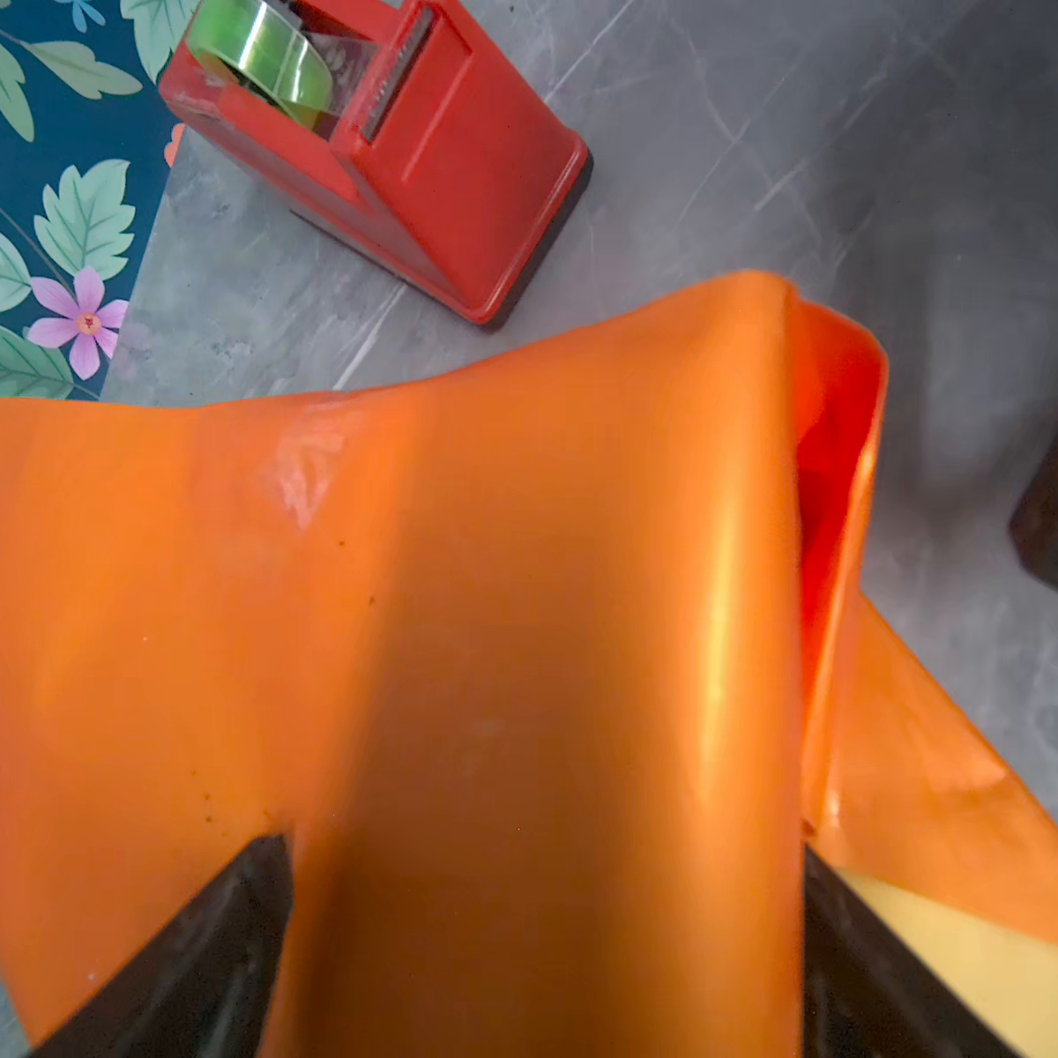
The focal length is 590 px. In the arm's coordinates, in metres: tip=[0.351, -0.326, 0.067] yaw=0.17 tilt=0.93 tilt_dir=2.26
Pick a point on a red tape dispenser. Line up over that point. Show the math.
Red tape dispenser: pixel (363, 100)
Where the gripper would land: (663, 830)
Gap right in the picture ≈ -0.036 m
Gap up in the picture ≈ 0.161 m
Picture right, in the arm's axes = (cos(yaw), sin(yaw)) = (cos(0.17), sin(0.17)) = (0.986, 0.169)
Picture up, in the arm's axes = (-sin(yaw), cos(yaw)) = (-0.169, 0.986)
Move = gap right × picture right + gap up × picture up = -0.036 × (0.986, 0.169) + 0.161 × (-0.169, 0.986) = (-0.063, 0.153) m
Goal = tip + move = (0.351, -0.326) + (-0.063, 0.153) = (0.288, -0.173) m
Length of the move = √((-0.063)² + 0.153²) = 0.165 m
Already lined up (within 0.02 m)? 0.165 ≥ 0.02, so no
